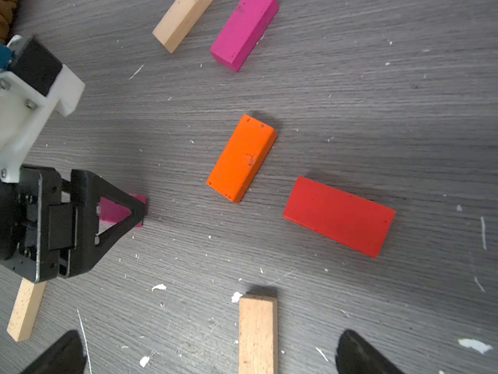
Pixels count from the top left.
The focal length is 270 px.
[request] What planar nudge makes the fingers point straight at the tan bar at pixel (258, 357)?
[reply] 2.8 cm right and 8.4 cm down should do it.
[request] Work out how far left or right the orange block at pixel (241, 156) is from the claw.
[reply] 1.9 cm right to line up with the orange block at pixel (241, 156).
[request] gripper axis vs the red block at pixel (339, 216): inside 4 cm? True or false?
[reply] False.
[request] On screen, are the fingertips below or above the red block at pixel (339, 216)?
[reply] The fingertips appear below the red block at pixel (339, 216) in the photo.
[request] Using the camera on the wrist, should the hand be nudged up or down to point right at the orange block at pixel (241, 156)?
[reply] It's up.
